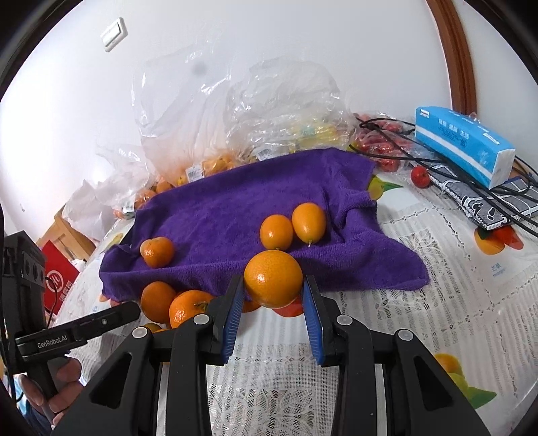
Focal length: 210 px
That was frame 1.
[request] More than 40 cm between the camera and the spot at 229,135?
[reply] no
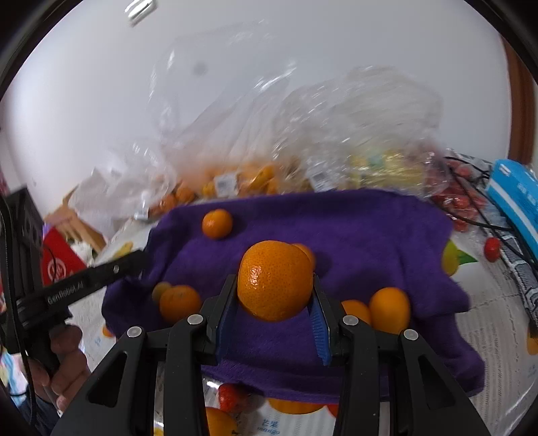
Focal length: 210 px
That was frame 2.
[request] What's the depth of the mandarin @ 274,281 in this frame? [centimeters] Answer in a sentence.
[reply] The camera is separated from the mandarin @ 274,281 by 8.9 cm.
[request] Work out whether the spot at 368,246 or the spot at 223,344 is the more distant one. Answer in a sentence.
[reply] Of the two, the spot at 368,246 and the spot at 223,344, the farther is the spot at 368,246.
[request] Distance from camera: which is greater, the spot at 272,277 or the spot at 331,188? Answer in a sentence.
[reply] Of the spot at 272,277 and the spot at 331,188, the more distant from the viewpoint is the spot at 331,188.
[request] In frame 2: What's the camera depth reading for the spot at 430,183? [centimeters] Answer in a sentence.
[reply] Relative to the camera, the spot at 430,183 sits at a depth of 17.1 cm.
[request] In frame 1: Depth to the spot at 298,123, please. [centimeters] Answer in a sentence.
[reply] From where the picture was taken, the spot at 298,123 is about 26.8 cm away.
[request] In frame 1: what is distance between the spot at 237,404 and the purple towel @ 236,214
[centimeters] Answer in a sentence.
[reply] Measured point to point, the spot at 237,404 and the purple towel @ 236,214 are 22.1 cm apart.
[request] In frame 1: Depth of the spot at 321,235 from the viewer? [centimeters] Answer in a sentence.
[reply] The distance between the lens and the spot at 321,235 is 17.8 cm.
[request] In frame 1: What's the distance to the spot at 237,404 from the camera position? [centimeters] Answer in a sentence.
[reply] Along the camera's viewing axis, the spot at 237,404 is 10.0 cm out.
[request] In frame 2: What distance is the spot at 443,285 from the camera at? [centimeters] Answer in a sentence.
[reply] Looking through the camera, the spot at 443,285 is about 10.5 cm away.
